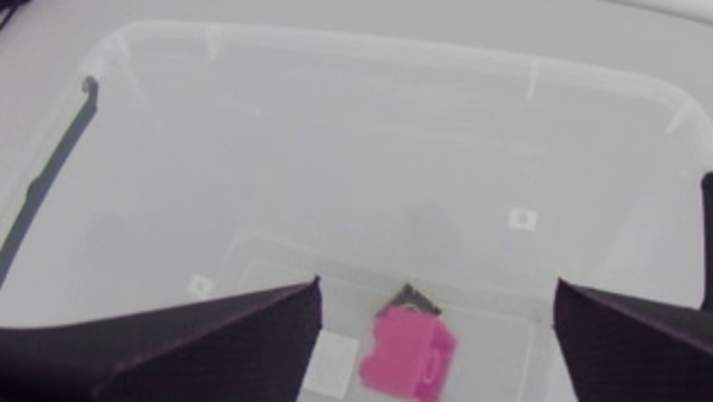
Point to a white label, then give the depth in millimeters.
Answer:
(334,365), 305 millimeters

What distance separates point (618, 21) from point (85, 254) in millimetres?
472

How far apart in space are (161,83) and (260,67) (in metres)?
0.066

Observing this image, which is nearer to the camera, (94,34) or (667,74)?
(667,74)

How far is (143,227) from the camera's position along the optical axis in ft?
0.938

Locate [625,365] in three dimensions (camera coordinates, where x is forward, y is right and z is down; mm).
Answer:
(75, 45, 29)

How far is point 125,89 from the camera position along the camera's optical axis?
9.49 inches

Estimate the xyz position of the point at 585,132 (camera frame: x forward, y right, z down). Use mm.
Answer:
(184, 90, -27)

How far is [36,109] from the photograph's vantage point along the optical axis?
500 millimetres

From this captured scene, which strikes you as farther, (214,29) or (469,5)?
(469,5)

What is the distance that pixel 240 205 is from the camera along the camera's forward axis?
323 millimetres

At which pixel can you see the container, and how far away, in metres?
(643, 123), 0.168 metres

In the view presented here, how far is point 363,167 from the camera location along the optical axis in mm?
248

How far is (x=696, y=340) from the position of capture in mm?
56

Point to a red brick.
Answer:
(414, 352)

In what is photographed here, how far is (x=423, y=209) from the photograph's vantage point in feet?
0.851

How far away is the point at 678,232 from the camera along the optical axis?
0.150 metres

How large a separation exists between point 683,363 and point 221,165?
26.7 centimetres

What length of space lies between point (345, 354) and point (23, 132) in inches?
17.67

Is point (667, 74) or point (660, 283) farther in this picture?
point (667, 74)
